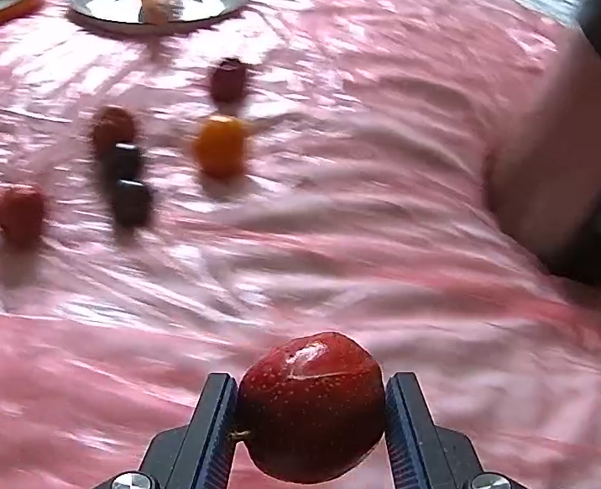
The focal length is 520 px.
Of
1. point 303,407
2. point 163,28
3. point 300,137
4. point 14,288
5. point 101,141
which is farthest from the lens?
point 163,28

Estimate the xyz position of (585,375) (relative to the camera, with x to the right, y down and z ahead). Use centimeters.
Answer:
(15.5, 7.0, 24.3)

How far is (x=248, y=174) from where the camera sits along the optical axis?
31.0 cm

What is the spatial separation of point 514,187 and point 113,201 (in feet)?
0.87

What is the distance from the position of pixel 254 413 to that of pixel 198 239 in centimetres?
17.2

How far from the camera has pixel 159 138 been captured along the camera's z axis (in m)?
0.33

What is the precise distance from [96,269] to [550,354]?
9.58 inches

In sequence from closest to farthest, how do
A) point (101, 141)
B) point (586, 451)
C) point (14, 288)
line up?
point (586, 451) < point (14, 288) < point (101, 141)

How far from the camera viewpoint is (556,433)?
0.690 ft

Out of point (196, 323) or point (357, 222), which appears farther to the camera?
point (357, 222)

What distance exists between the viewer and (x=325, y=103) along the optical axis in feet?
1.21

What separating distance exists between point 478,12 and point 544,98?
12.35 inches

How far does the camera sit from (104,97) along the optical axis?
13.47 inches

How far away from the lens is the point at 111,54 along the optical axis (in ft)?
1.25

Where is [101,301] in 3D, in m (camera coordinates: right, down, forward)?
(-0.097, 0.027, 0.235)

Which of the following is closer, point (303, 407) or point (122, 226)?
point (303, 407)

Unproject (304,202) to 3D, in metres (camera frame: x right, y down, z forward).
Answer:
(0.002, -0.024, 0.300)

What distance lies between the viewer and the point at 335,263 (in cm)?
27.2

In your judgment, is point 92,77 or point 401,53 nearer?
point 92,77

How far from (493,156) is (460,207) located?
0.08m

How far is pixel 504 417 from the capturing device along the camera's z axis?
0.21m

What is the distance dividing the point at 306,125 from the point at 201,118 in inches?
2.85

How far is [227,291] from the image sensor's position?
0.816 ft
